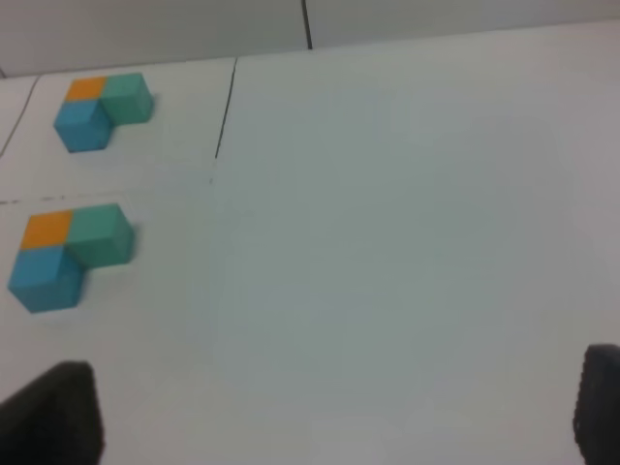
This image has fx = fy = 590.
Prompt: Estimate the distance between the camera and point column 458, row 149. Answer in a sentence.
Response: The range from the camera to point column 458, row 149 is 581 mm.

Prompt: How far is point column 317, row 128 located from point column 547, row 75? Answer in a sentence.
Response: Between point column 317, row 128 and point column 547, row 75, the distance is 256 mm.

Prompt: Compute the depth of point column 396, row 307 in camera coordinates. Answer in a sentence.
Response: As far as I can tell, point column 396, row 307 is 469 mm from the camera.

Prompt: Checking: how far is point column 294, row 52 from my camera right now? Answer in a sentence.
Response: The camera is separated from point column 294, row 52 by 733 mm.

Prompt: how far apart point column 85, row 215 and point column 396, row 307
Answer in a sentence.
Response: From point column 85, row 215 to point column 396, row 307 it is 285 mm.

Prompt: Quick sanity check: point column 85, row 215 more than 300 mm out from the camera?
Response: yes

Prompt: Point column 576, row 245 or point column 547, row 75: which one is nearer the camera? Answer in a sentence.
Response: Comparing point column 576, row 245 with point column 547, row 75, the nearer to the camera is point column 576, row 245.

